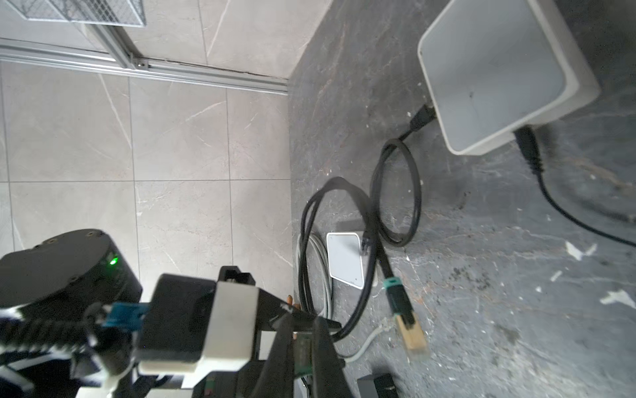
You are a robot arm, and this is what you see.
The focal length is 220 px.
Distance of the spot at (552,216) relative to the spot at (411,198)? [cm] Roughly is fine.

About 11 cm, straight-line.

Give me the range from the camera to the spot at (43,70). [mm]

I'd say 552 mm.

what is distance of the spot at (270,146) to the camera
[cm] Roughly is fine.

It's about 74 cm away.

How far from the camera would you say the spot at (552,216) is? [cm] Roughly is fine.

Roughly 13 cm.

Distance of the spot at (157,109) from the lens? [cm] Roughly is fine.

Somewhere near 63 cm.

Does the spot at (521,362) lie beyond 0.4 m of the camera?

No.

